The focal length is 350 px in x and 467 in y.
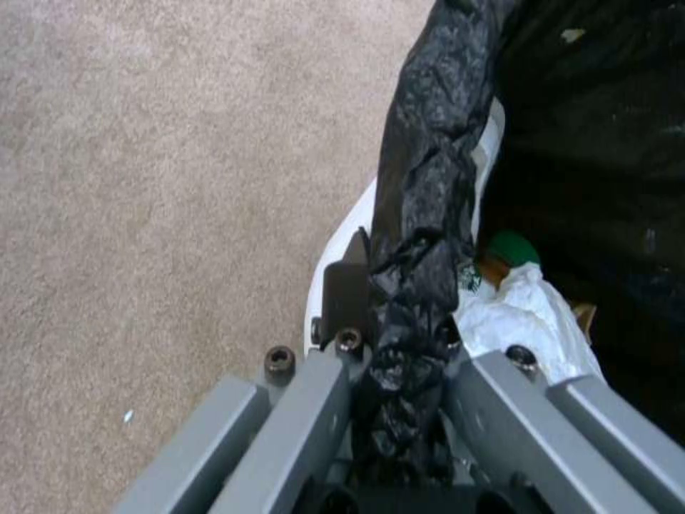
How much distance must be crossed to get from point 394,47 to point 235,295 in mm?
405

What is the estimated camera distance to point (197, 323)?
343 mm

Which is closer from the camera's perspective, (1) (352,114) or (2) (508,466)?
(2) (508,466)

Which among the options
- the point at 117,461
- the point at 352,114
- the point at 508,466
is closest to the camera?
the point at 508,466

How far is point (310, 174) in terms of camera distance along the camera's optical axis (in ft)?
1.45

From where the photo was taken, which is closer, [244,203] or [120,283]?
[120,283]

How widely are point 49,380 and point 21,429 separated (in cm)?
3.1

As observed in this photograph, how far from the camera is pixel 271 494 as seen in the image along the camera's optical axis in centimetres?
6.3

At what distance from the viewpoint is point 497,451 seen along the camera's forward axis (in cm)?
8.1

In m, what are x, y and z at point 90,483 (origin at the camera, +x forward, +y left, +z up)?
(0.280, 0.204, -0.138)

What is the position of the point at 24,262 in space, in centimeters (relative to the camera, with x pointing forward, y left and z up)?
(31.5, 28.9, -0.4)

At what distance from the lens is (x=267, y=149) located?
432 millimetres

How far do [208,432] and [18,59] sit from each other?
47.9cm

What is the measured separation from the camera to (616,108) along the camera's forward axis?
0.17 meters

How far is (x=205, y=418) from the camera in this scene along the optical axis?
79mm

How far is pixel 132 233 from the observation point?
35.0 centimetres

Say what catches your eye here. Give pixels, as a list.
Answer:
- green cap [513,248]

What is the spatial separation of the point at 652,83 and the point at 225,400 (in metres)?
0.20
